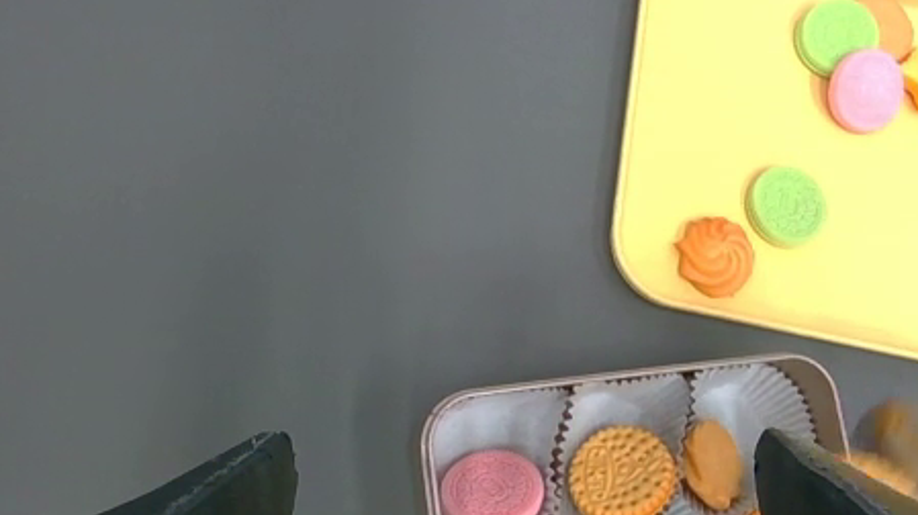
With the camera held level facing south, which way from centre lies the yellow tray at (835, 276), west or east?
west
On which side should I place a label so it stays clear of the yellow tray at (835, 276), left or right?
left
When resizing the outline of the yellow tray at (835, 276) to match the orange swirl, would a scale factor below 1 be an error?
no
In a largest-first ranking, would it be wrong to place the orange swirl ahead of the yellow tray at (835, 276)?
yes
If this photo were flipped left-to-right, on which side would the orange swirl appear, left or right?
left
